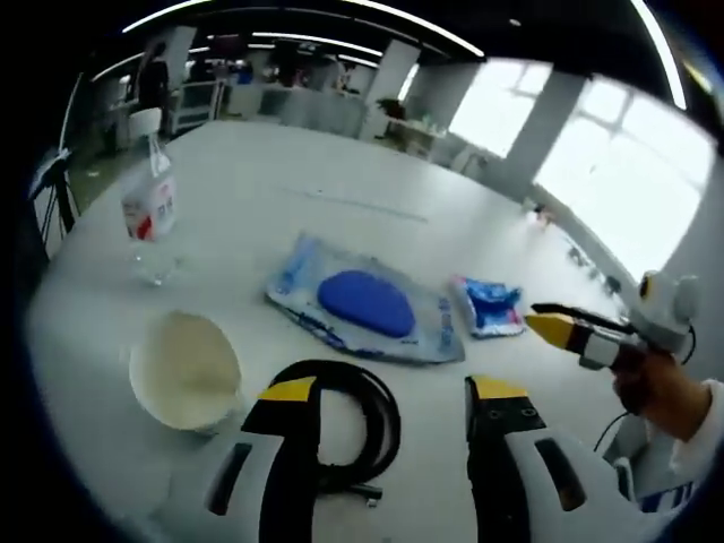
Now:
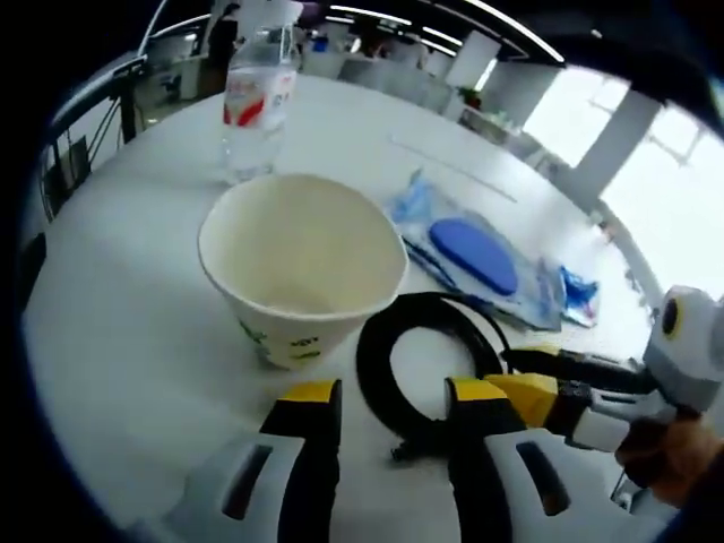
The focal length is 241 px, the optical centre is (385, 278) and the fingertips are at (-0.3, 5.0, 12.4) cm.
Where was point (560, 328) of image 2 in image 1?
[464, 357]
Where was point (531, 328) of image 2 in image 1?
[431, 364]
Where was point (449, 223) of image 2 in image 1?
[337, 278]
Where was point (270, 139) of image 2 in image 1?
[170, 238]
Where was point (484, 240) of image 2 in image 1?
[375, 284]
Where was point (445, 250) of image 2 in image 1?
[332, 309]
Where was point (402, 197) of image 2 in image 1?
[287, 265]
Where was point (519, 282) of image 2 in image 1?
[417, 318]
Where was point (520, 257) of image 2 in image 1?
[421, 289]
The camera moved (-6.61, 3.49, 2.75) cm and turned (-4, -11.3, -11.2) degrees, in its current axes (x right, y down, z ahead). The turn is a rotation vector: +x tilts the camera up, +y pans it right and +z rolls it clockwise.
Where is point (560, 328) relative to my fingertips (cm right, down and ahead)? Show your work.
Same point in image 1: (464, 357)
Lens distortion: too large to triangulate
Depth ~ 19.0 cm
Right of the camera ~ 17.5 cm
Down from the camera ~ 5.0 cm
From the fingertips = (right, down, depth) - fingertips = (17.5, 5.0, 19.0) - (-0.3, 5.0, 12.4) = (17.8, 0.0, 6.6) cm
Between the fingers? no
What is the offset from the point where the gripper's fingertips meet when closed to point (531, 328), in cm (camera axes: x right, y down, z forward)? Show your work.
Same point in image 1: (431, 364)
Lens distortion: too large to triangulate
Depth ~ 19.9 cm
Right of the camera ~ 14.2 cm
Down from the camera ~ 4.9 cm
From the fingertips = (right, down, depth) - fingertips = (14.2, 4.9, 19.9) - (-0.3, 5.0, 12.4) = (14.5, -0.1, 7.5) cm
Between the fingers? no
